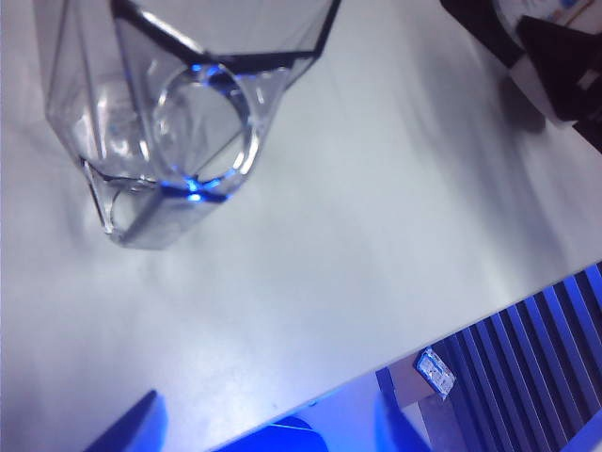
1. How much further away from here is the point at 412,55 than the point at 171,174? Use millimeters.
225
2. how far away is the point at 171,174 from the point at 281,162
Use millimeters.
137
3. Depth of the point at 39,240 from the viewer? Use millimeters.
161
4. Which would the camera see as farther away: the point at 507,114 or the point at 281,162?
point at 507,114
5. How far away does the point at 277,213 sit from the point where this was shot? Use millimeters.
217
6. Length of the straight line joining the point at 39,240 and the point at 412,55? Use millimeters.
274
7. Tell me how far into the scene the point at 330,154 sits, measured from the camera. Use millimeters.
248
